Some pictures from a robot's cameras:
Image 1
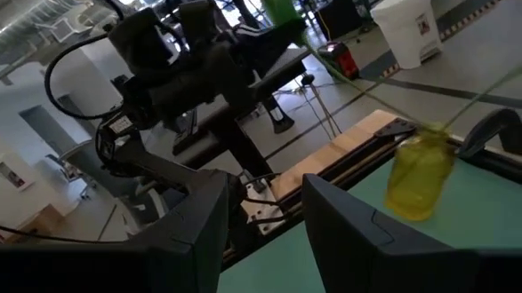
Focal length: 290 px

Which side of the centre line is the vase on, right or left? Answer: Right.
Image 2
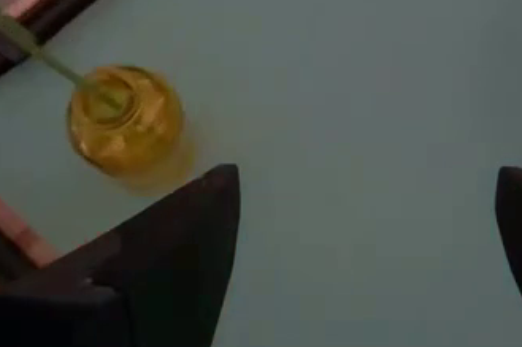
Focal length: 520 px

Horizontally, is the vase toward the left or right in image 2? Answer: Left.
